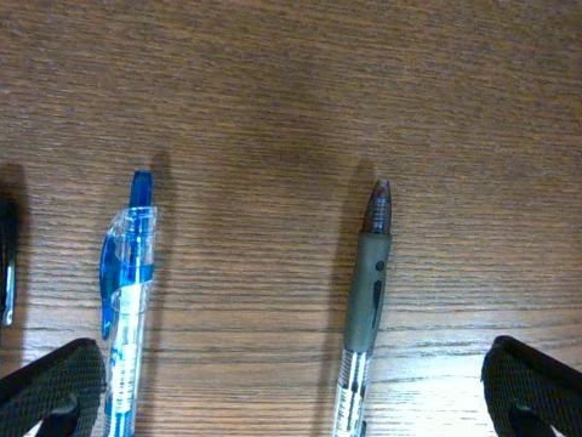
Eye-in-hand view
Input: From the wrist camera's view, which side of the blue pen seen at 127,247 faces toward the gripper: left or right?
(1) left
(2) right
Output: (2)
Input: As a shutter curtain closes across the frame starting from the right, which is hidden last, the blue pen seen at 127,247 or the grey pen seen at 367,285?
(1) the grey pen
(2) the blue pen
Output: (2)
